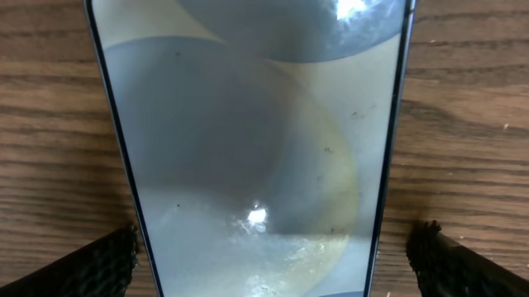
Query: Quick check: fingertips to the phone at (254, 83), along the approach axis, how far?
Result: 0.6 cm
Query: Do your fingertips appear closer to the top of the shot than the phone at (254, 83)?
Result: No
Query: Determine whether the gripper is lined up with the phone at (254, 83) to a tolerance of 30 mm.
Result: No
